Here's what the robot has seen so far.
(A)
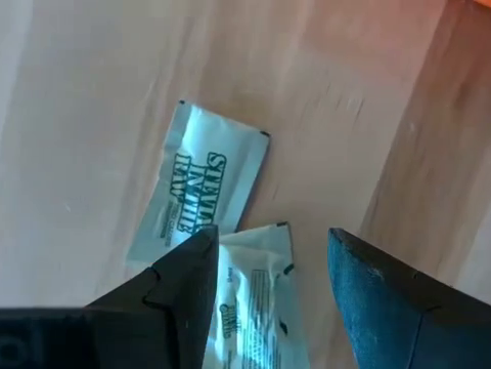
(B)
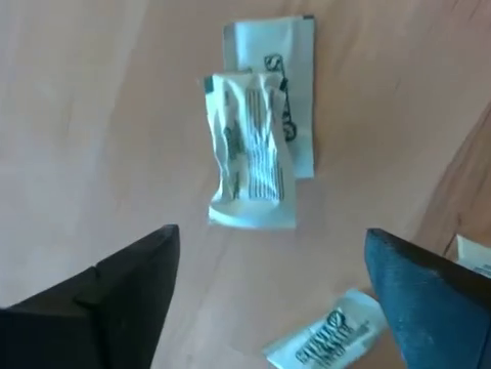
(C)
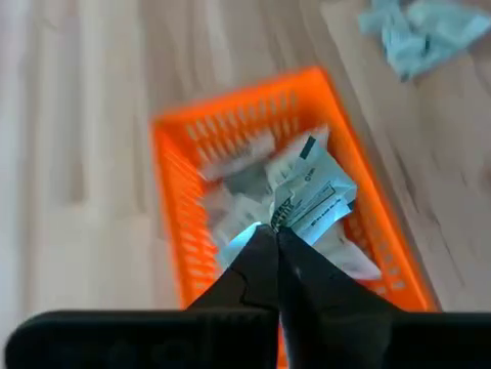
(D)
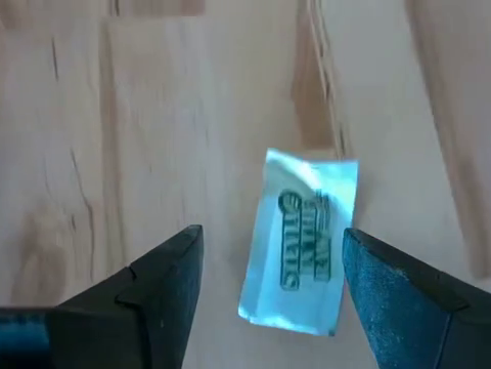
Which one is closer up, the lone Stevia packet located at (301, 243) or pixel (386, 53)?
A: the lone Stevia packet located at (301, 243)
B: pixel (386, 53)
A: the lone Stevia packet located at (301, 243)
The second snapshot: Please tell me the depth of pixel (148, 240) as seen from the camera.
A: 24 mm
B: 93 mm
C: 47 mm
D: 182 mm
B: 93 mm
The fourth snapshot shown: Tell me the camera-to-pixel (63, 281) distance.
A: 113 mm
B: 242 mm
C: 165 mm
A: 113 mm
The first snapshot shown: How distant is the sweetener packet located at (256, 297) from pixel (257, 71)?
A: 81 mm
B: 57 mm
A: 81 mm
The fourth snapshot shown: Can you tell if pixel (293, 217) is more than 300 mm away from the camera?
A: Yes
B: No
B: No
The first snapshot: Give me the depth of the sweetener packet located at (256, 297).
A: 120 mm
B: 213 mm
A: 120 mm
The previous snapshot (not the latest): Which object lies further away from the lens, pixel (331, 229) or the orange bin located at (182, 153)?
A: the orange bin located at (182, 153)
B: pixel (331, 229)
A: the orange bin located at (182, 153)
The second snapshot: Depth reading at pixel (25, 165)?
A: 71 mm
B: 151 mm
B: 151 mm
